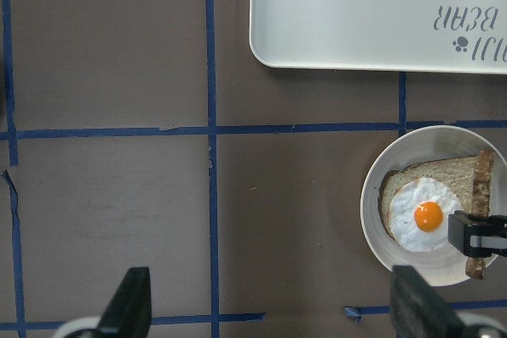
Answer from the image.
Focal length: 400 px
fingertip-to-fried egg distance: 37.8 centimetres
